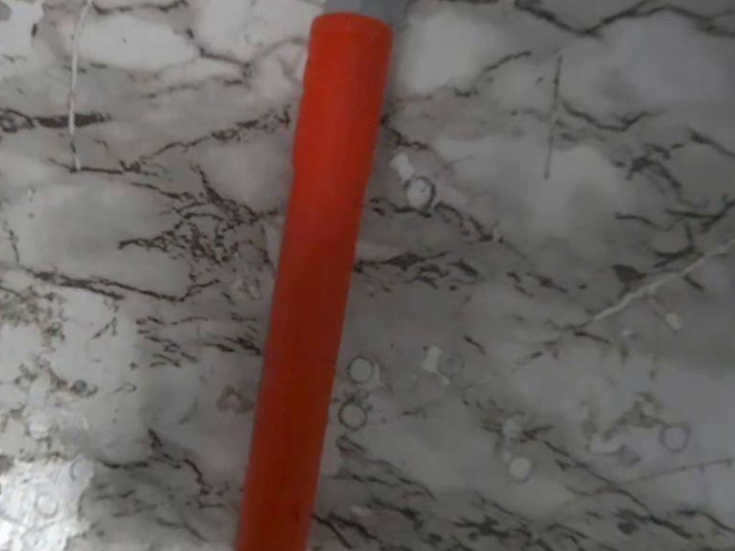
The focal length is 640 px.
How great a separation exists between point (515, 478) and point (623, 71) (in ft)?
0.235

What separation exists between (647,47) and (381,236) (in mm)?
55

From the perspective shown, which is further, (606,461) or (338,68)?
(606,461)

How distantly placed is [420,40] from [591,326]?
5.8cm

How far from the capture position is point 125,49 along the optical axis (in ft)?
0.369

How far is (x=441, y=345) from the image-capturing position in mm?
123

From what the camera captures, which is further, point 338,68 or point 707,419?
point 707,419

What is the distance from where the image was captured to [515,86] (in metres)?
0.122

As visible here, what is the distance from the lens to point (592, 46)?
0.124 meters

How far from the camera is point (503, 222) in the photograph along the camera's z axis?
0.405ft

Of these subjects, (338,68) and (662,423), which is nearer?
(338,68)

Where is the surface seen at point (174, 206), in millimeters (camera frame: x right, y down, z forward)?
(-36, -12, 115)

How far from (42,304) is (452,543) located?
0.090m

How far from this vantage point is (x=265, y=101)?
11.6 cm

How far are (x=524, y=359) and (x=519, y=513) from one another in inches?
1.10

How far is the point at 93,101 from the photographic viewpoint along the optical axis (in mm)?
112

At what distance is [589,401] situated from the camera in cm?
12.8

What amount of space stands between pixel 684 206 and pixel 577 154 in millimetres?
21

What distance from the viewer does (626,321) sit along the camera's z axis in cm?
12.8

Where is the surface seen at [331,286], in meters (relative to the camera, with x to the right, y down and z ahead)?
(-0.007, 0.002, 0.109)

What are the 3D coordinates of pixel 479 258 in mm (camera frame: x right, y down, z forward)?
(19, -3, 123)
